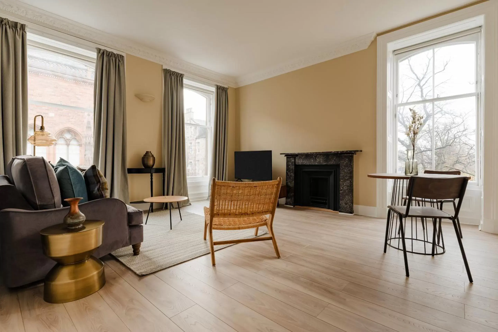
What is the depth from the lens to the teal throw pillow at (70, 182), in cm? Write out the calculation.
Edges: (57, 162), (67, 205)
Real size across the view: about 36.3 cm
Size in the image = sqrt((67 - 57)^2 + (205 - 162)^2) = 44 px
Focal length: about 250 px
Distance from the camera = focal length * real size / size in the image = 250 * 36.3 / 44 = 206.2 cm
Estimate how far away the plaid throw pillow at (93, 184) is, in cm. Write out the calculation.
Edges: (92, 165), (103, 198)
Real size across the view: about 31.0 cm
Size in the image = sqrt((103 - 92)^2 + (198 - 165)^2) = 35 px
Distance from the camera = focal length * real size / size in the image = 250 * 31.0 / 35 = 221.4 cm
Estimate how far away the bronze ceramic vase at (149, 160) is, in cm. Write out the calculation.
Edges: (148, 150), (148, 168)
Real size across the view: about 30.9 cm
Size in the image = 168 - 150 = 18 px
Distance from the camera = focal length * real size / size in the image = 250 * 30.9 / 18 = 429.2 cm
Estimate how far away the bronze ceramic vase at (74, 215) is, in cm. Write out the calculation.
Edges: (74, 197), (74, 229)
Real size across the view: about 20.7 cm
Size in the image = 229 - 197 = 32 px
Distance from the camera = focal length * real size / size in the image = 250 * 20.7 / 32 = 161.7 cm
